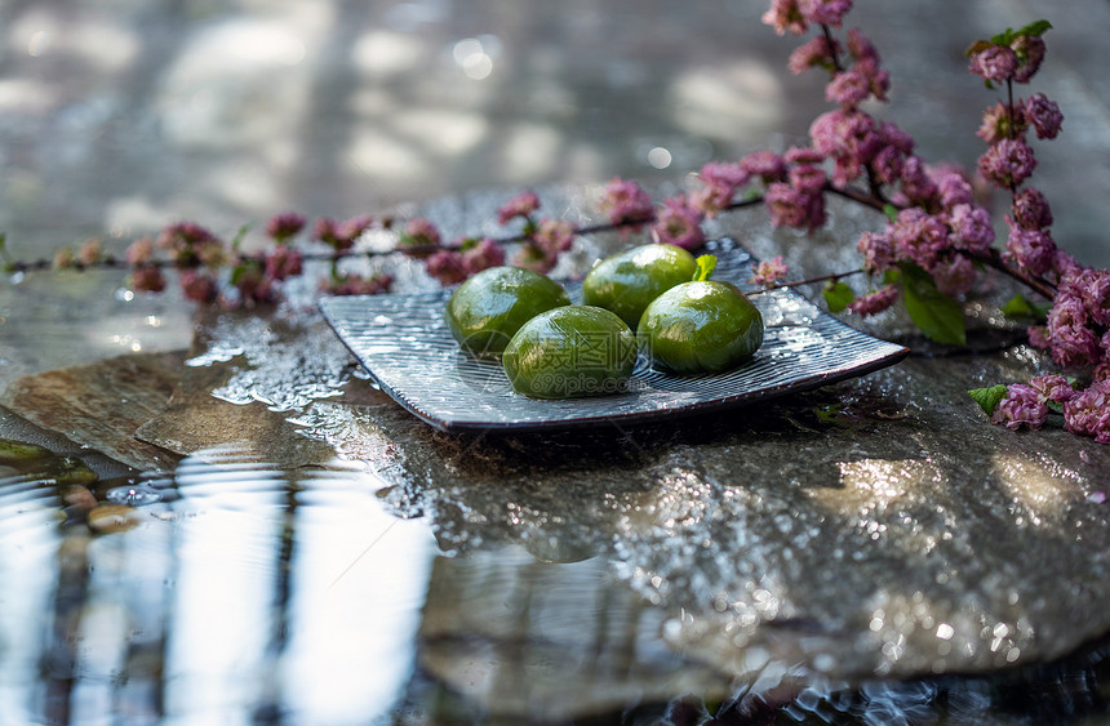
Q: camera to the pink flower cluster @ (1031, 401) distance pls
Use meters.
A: 0.635 meters
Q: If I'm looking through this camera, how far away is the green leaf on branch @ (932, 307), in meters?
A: 0.708 meters
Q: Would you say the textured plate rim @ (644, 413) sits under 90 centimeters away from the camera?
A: Yes
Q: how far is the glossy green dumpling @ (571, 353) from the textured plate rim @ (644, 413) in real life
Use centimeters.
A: 4.2 centimeters
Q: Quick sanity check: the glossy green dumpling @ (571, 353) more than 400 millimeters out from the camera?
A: Yes
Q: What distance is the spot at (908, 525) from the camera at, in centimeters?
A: 56.9 centimeters
